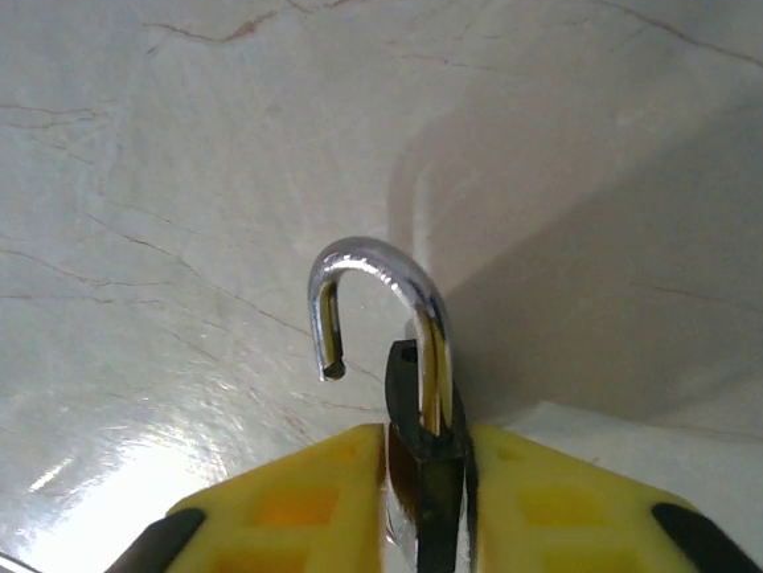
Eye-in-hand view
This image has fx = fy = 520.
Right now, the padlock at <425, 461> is 1.7 centimeters from the gripper tips.
